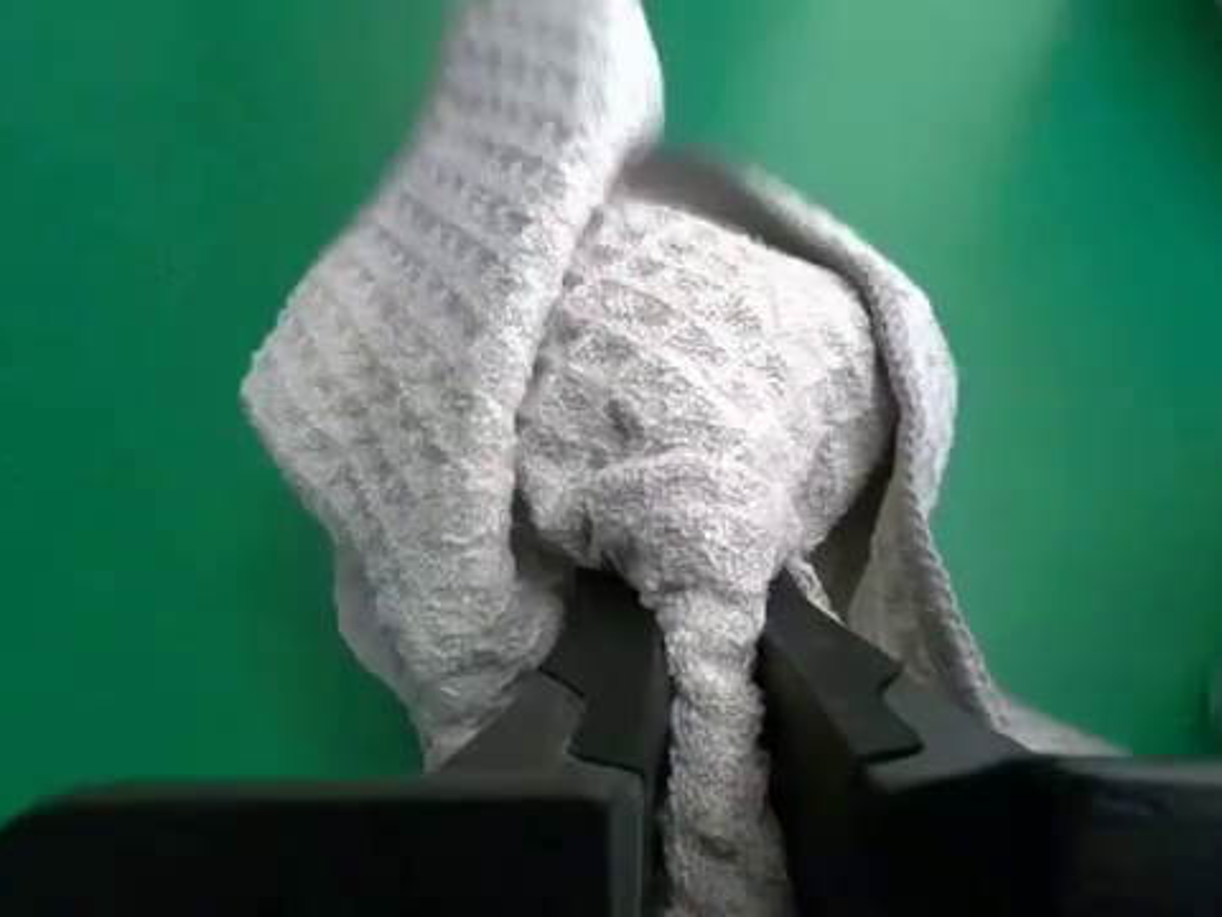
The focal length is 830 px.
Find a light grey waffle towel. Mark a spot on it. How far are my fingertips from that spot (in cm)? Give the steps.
Where the fingertips would meet: at (693, 601), depth ≈ 10.9 cm
Light grey waffle towel: at (607, 370), depth ≈ 9.9 cm
Forward = object depth - fingertip depth = 9.9 - 10.9 = -1.0 cm
Right of the fingertips ≈ -1.1 cm
Down from the fingertips ≈ -2.9 cm
Straight-line distance = sqrt(forward^2 + right^2 + down^2) = sqrt((-1.0)^2 + (-1.1)^2 + (-2.9)^2) = 3.3 cm
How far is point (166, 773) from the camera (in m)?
0.164
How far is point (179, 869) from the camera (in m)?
0.034
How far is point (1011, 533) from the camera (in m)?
0.202
